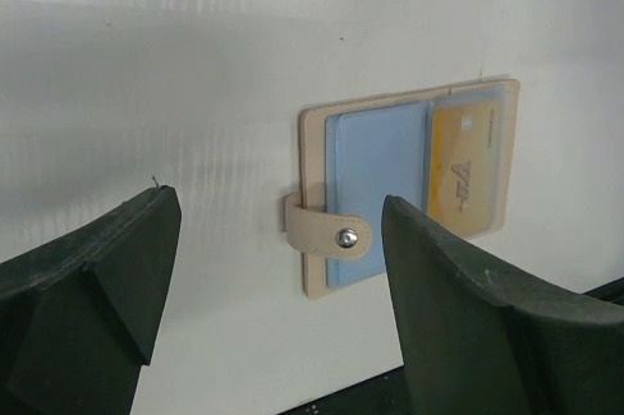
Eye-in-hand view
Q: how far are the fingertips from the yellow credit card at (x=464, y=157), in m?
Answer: 0.185
